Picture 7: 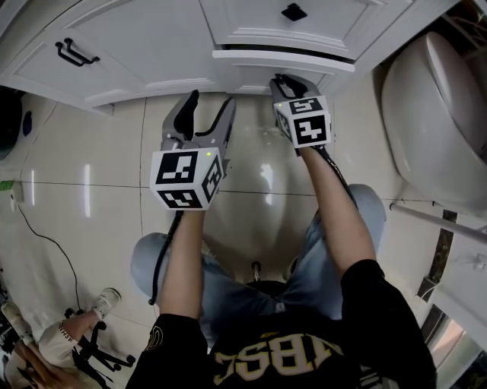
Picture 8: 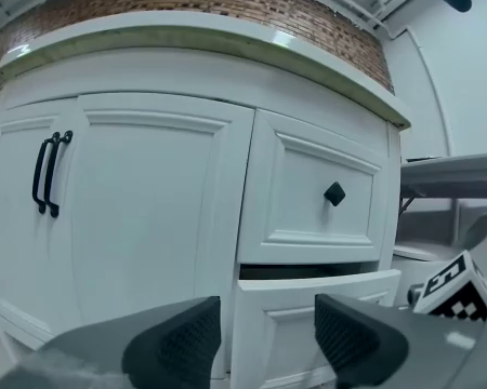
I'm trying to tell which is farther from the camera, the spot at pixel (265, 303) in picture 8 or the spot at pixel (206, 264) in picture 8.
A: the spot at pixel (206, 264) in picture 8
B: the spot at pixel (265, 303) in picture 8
A

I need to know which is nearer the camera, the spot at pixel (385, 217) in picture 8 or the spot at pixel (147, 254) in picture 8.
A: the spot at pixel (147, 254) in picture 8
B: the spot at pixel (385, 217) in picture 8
A

